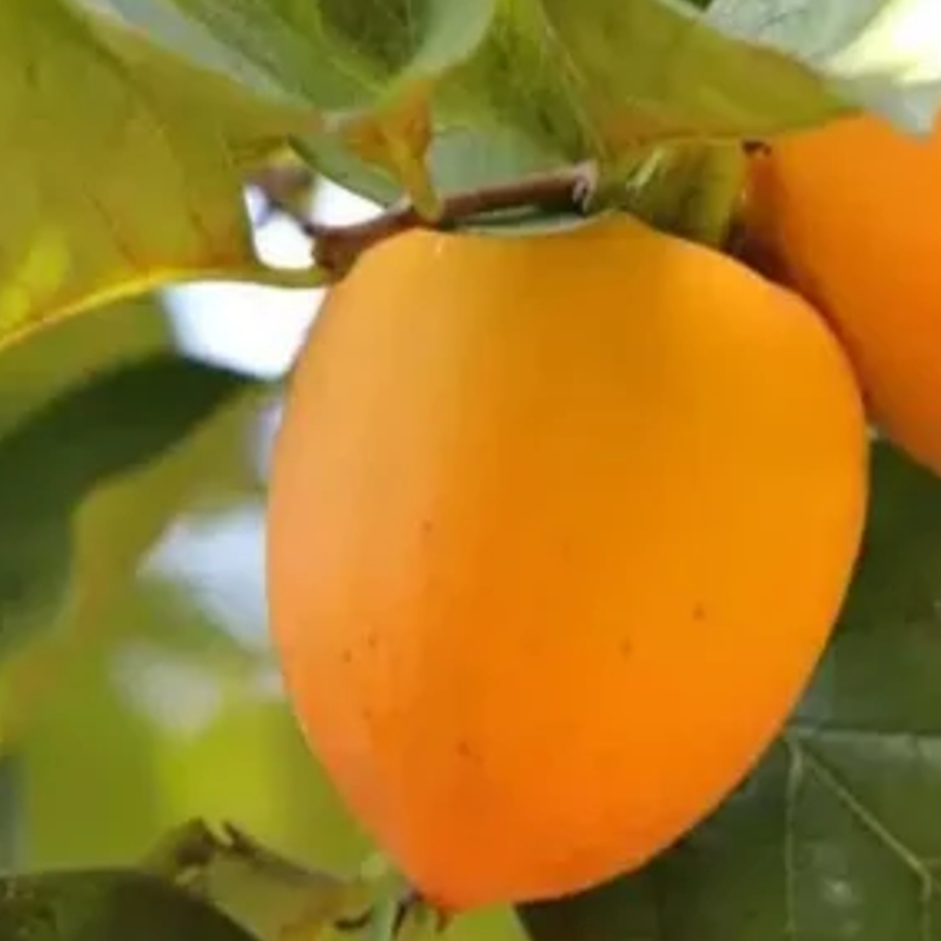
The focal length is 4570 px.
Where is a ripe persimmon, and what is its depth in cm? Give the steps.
Pixel: (554, 541)
Edge pixels: (448, 906), (647, 230)
Size in pixels = √((647 − 448)² + (906 − 230)²) = 705 px
True size ≈ 7.3 cm
Depth = focal length × true size / size in pixels = 4570 × 7.3 / 705 = 47.3 cm
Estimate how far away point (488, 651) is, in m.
0.472
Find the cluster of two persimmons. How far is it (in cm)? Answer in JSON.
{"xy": [727, 422], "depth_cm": 47.2}
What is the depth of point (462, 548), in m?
0.469
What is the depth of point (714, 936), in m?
0.606
